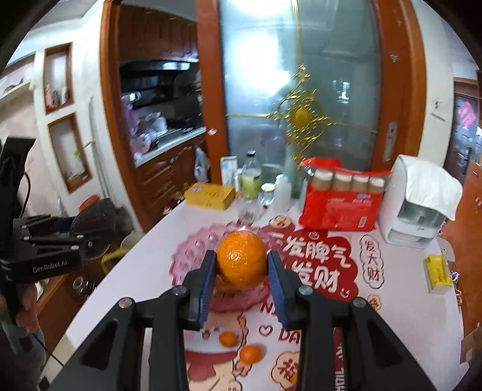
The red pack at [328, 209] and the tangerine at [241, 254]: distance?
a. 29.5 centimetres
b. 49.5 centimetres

b. 49.5 centimetres

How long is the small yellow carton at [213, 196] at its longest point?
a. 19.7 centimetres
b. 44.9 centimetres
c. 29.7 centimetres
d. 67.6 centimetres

a. 19.7 centimetres

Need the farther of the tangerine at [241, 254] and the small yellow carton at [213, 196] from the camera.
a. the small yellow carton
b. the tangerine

a. the small yellow carton

